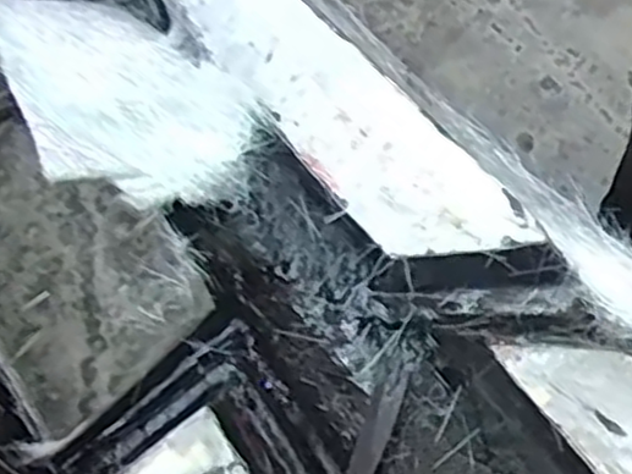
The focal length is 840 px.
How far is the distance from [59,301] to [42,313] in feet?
0.081

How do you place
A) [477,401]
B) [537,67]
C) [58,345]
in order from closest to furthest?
1. [477,401]
2. [58,345]
3. [537,67]

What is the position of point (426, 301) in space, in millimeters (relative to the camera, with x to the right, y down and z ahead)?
(97, 56, 733)

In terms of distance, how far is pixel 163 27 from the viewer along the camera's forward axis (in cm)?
85.6

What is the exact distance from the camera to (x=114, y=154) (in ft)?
2.472

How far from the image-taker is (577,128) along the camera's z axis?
109.9cm

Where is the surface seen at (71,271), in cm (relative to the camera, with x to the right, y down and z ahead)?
(-30.2, 4.3, 105.0)

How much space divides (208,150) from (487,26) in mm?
573

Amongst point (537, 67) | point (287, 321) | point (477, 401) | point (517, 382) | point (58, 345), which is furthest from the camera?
point (537, 67)

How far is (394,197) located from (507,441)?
22.1cm

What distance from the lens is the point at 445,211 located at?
2.268 ft

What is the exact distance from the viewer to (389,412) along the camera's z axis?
67.5 cm

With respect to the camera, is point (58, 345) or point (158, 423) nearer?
point (158, 423)

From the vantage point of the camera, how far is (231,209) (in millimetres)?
780

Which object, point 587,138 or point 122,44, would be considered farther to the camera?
point 587,138

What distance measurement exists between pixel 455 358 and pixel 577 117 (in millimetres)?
559

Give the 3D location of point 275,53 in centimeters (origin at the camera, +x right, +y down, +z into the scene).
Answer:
(-3.8, -17.4, 79.5)

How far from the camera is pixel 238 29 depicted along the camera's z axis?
817 mm

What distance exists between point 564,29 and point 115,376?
762mm

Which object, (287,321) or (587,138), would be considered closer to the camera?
(287,321)

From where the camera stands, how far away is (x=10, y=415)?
717 mm

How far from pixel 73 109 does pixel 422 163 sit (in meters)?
0.316

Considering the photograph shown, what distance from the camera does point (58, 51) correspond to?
777mm
